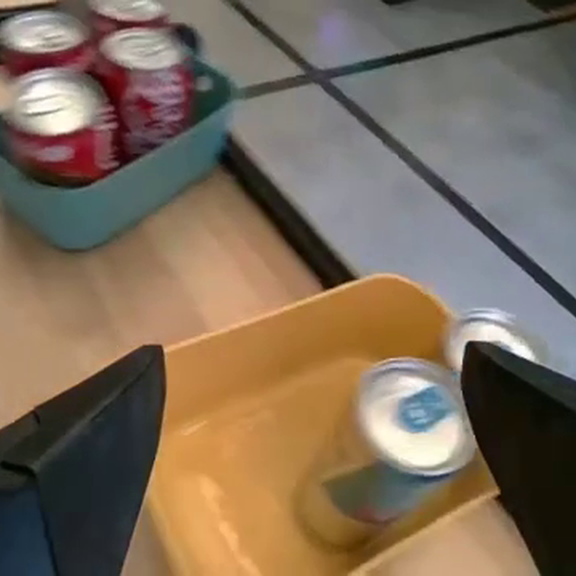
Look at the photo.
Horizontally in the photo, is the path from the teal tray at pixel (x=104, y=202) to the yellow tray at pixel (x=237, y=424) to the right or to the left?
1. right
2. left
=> 1. right
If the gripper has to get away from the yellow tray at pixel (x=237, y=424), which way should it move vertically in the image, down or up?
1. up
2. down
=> 1. up
